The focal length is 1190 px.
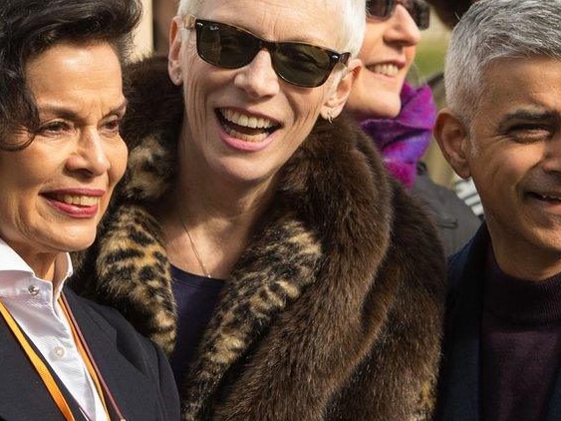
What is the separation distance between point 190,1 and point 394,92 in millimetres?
1410

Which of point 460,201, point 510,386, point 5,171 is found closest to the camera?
point 5,171

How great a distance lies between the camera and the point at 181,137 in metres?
3.40

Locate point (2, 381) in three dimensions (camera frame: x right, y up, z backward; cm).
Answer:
(-55, -34, -235)

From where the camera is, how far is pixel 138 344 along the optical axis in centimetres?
286

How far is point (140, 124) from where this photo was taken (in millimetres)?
3350

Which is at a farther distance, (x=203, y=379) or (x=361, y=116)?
(x=361, y=116)

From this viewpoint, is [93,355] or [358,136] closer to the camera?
[93,355]

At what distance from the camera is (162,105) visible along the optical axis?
3405mm

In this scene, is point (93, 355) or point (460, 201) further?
point (460, 201)

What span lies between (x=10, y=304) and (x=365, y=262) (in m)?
1.03

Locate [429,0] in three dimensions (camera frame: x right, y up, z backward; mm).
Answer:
(684, 960, -5436)

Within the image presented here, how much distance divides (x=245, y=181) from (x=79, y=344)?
2.61 feet

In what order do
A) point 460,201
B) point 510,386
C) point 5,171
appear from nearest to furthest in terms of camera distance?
point 5,171 < point 510,386 < point 460,201

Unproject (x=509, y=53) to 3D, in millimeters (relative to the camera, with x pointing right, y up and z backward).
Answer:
(558, 383, -2901)

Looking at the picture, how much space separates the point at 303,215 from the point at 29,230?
1005mm

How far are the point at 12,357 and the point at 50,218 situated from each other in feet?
0.99

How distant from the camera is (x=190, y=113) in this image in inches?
129

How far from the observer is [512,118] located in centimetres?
290

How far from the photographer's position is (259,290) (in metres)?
3.14

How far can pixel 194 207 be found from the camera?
3379 mm

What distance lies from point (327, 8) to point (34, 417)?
140cm

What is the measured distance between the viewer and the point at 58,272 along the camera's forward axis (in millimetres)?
2651
